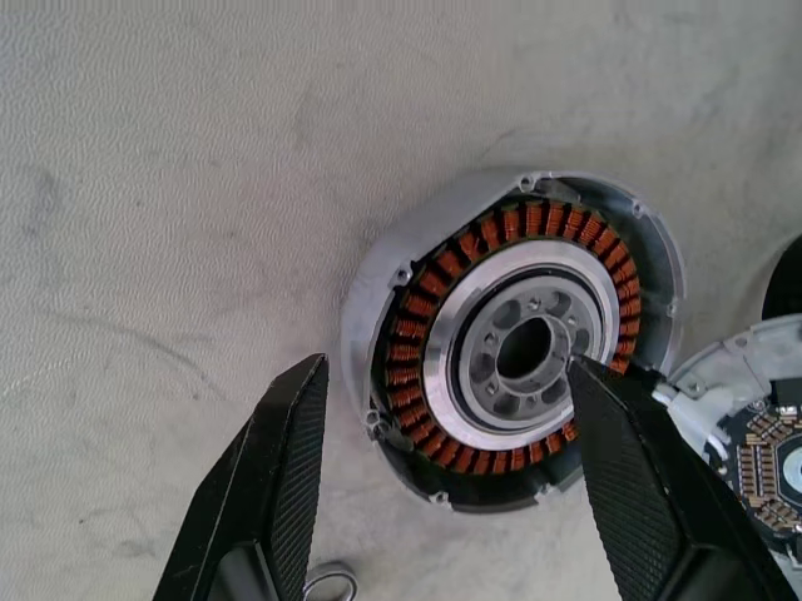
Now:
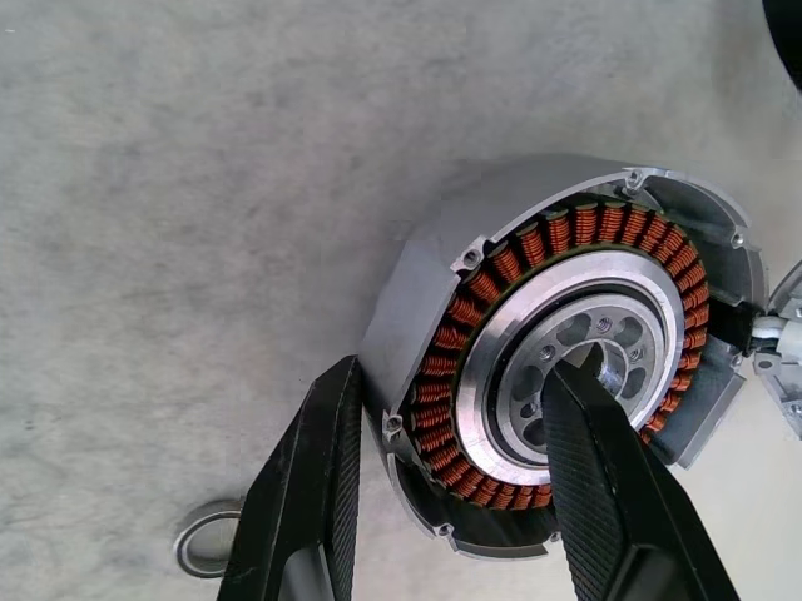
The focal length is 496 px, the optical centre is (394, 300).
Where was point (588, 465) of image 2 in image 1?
on the gripper
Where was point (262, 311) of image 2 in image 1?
hidden
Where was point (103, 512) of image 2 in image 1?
hidden
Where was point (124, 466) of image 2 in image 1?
hidden
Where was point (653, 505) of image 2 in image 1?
on the gripper
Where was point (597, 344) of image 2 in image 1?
on the gripper
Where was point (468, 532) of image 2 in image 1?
on the gripper
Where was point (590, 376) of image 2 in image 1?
on the gripper
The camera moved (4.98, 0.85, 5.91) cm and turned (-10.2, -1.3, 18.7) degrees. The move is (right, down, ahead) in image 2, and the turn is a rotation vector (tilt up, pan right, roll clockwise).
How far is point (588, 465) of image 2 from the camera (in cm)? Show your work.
Match in image 1: it moves with the camera, so can't triangulate
Estimated depth ≈ 7.3 cm
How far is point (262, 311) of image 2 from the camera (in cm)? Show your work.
Match in image 1: hidden, so can't triangulate
Estimated depth ≈ 10.5 cm
